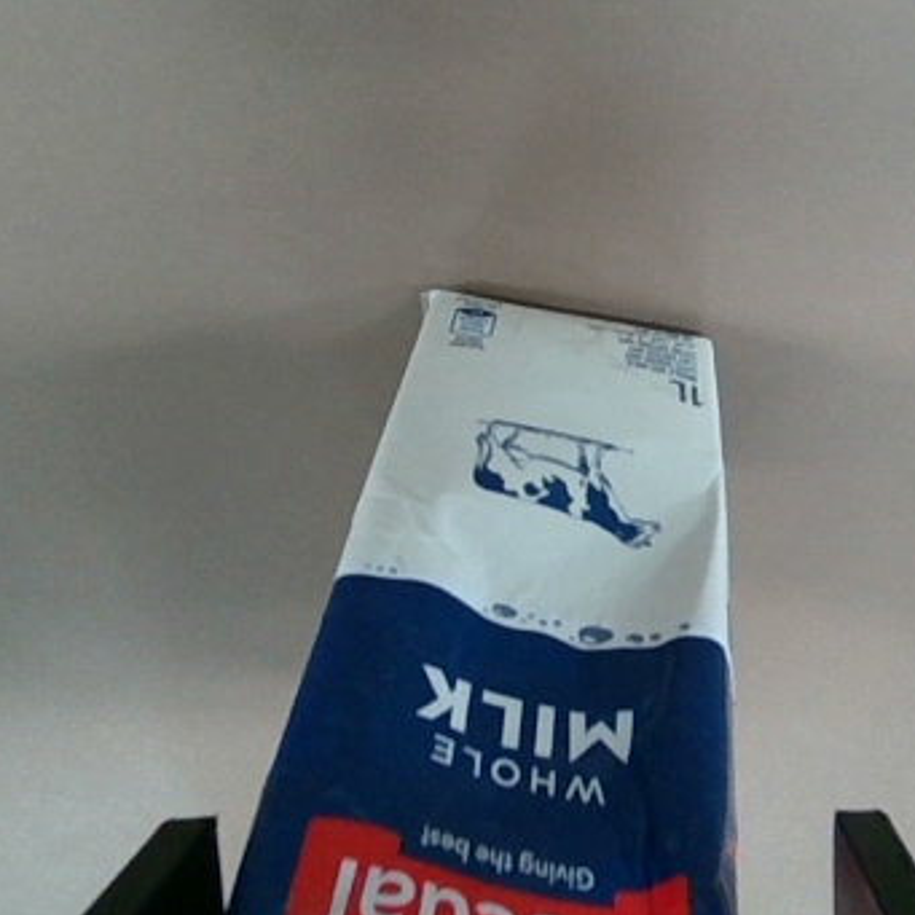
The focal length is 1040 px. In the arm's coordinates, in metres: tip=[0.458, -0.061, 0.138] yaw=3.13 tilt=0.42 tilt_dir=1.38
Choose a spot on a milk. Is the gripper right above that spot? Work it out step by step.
Milk: at (537, 693)
Where the gripper would land: (591, 410)
Gap right in the picture: about 0.002 m
Gap up in the picture: about 0.022 m (as if seen from straight overhead; perspective puts the point's pixel below the landing spot)
Picture right, in the arm's axes = (cos(yaw), sin(yaw)) = (cos(3.13), sin(3.13)) = (-1.000, 0.012)
Picture up, in the arm's axes = (-sin(yaw), cos(yaw)) = (-0.012, -1.000)
Move = gap right * picture right + gap up * picture up = 0.002 * (-1.000, 0.012) + 0.022 * (-0.012, -1.000) = (-0.002, -0.022) m
Target = tip + move = (0.458, -0.061) + (-0.002, -0.022) = (0.456, -0.083) m
Length of the move = sqrt((-0.002)^2 + (-0.022)^2) = 0.022 m
Lined up (within 0.02 m)? 0.022 >= 0.02, so no
